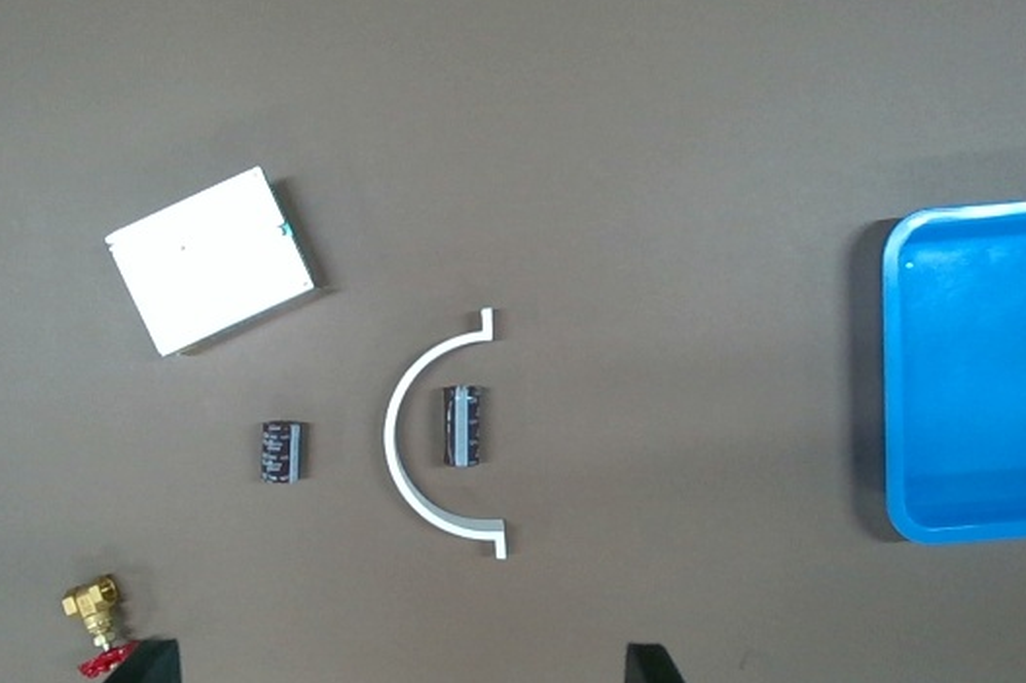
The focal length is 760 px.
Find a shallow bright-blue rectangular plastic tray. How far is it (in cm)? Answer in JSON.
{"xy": [974, 275], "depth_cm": 60.2}
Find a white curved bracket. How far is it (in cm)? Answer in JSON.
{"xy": [476, 528], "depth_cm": 61.0}
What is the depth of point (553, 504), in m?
0.624
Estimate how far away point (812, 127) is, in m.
0.591
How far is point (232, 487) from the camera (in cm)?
62.3
